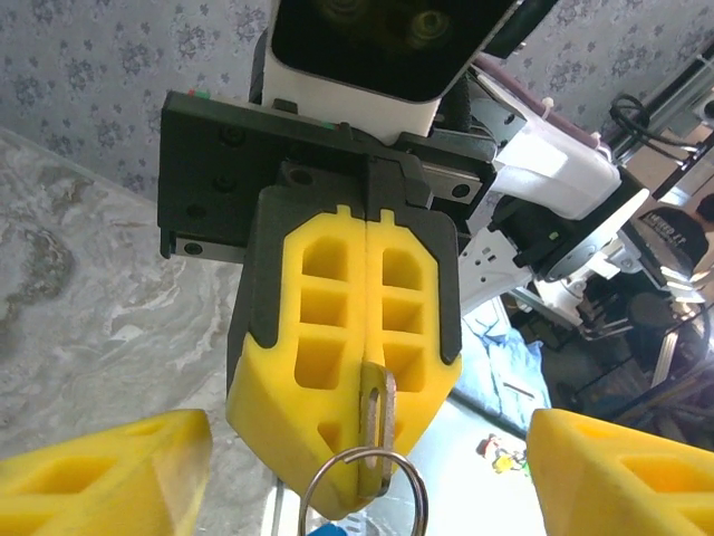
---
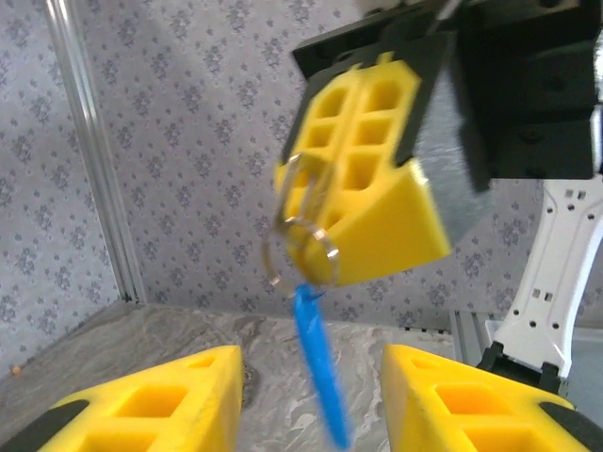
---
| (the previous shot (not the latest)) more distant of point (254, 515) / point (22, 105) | point (22, 105) |
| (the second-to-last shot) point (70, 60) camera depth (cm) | 60.8 |
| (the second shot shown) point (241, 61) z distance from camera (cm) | 66.2 |
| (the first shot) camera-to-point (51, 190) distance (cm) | 57.4 |
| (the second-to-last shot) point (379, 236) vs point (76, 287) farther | point (76, 287) |
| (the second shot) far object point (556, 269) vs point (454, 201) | point (556, 269) |
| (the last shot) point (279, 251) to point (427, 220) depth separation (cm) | 67.7 |
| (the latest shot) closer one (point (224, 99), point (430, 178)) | point (430, 178) |
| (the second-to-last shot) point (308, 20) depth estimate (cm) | 8.7 |
